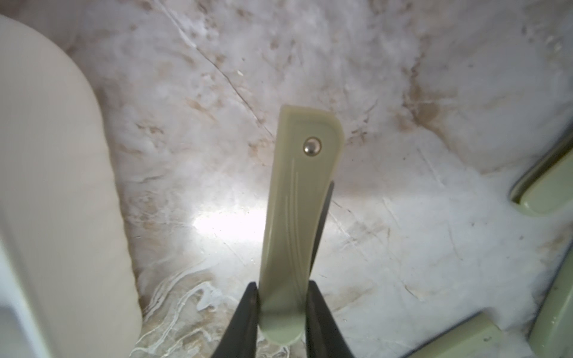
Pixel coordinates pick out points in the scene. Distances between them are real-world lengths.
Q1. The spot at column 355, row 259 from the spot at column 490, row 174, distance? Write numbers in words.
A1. Nine centimetres

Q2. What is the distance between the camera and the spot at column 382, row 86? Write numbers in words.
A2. Eleven centimetres

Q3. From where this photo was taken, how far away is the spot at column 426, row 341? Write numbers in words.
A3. Sixteen centimetres

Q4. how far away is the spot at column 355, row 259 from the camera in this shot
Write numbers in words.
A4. Fourteen centimetres

